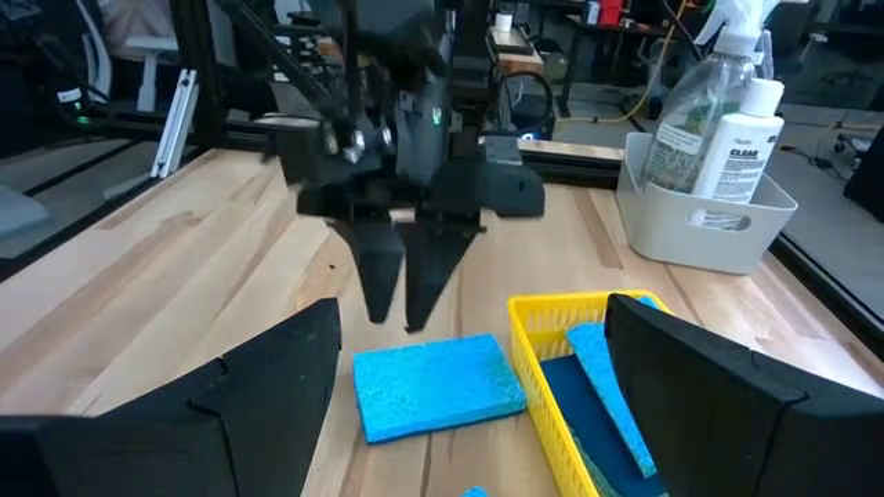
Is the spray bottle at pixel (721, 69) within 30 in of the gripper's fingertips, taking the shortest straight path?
Yes.
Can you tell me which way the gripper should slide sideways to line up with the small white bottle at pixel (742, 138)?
Right.
